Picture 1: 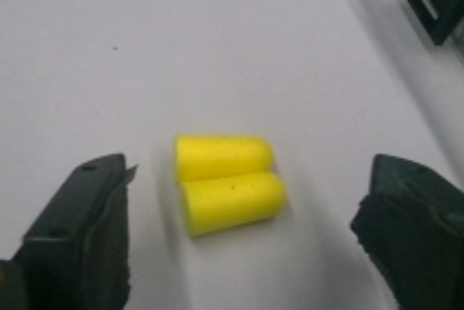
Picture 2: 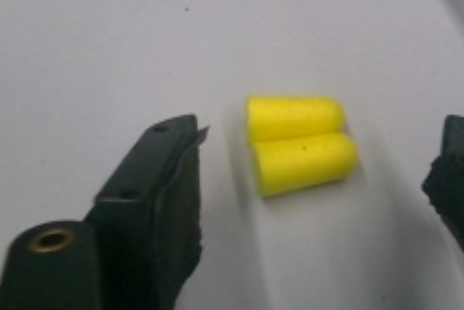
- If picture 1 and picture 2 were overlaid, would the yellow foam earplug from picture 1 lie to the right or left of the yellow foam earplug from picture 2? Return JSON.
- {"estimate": "left"}
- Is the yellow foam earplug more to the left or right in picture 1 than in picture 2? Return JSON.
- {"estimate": "left"}
